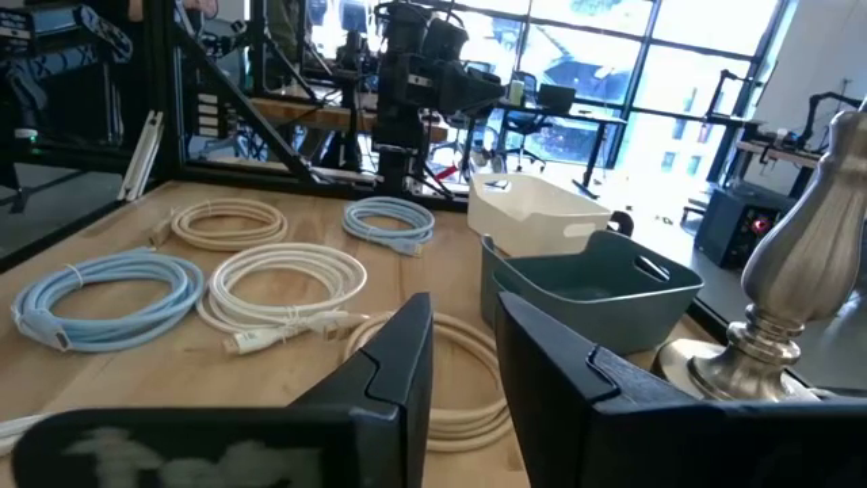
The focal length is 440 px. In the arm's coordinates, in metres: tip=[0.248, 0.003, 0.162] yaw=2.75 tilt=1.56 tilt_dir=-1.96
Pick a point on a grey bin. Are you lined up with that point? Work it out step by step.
Grey bin: at (625, 313)
Going straight down, the gripper lands: below the image
Gap right in the image ≈ 0.172 m
Gap up in the image ≈ 0.244 m
Image right, in the arm's axes = (cos(yaw), sin(yaw)) = (cos(2.75), sin(2.75)) = (-0.924, 0.382)
Image up, in the arm's axes = (-sin(yaw), cos(yaw)) = (-0.382, -0.924)
Move = gap right × image right + gap up × image up = 0.172 × (-0.924, 0.382) + 0.244 × (-0.382, -0.924) = (-0.252, -0.160) m
Target = tip + move = (0.248, 0.003) + (-0.252, -0.160) = (-0.004, -0.157) m
Length of the move = √((-0.252)² + (-0.160)²) = 0.299 m
Lined up (within 0.02 m)? 0.299 ≥ 0.02, so no
